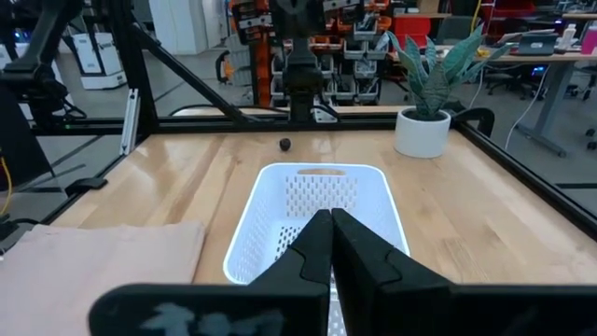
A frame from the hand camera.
Operator: Report the depth value at the spot at 329,181.
Robot: ~0.397 m.
Operator: Distance of the spot at 245,69 from the lens?
Robot: ~3.051 m.
Operator: distance camera the spot at 37,102
Robot: ~0.690 m.
